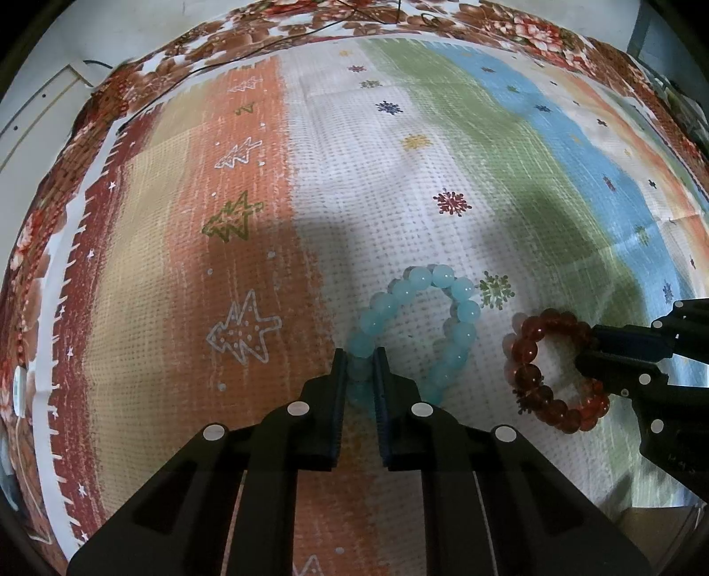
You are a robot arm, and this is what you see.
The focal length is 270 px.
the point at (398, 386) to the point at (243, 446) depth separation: 0.025 m
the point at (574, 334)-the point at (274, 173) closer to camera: the point at (574, 334)
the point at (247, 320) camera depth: 0.125 m
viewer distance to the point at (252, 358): 0.117 m
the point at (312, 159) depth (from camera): 0.167 m
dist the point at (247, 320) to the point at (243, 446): 0.070 m
